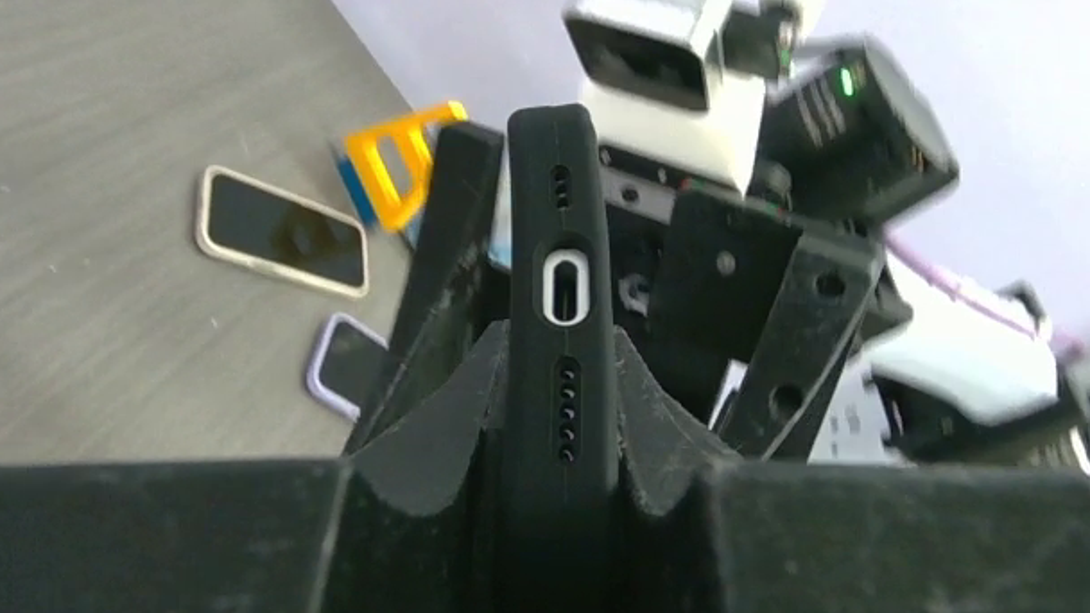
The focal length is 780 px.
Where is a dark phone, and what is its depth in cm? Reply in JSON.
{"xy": [264, 226], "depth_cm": 61.6}
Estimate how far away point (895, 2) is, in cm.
71.4
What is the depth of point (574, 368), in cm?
8.9
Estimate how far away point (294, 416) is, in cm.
57.3
